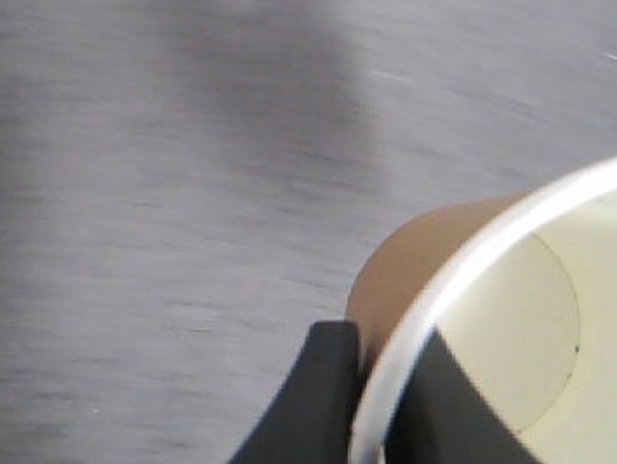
camera depth of the spot at (59, 364): 11.5in
the spot at (44, 113) vs the spot at (400, 384) nearer: the spot at (400, 384)
the spot at (277, 129) observed depth: 12.6in
the spot at (315, 339) camera distance: 4.3in
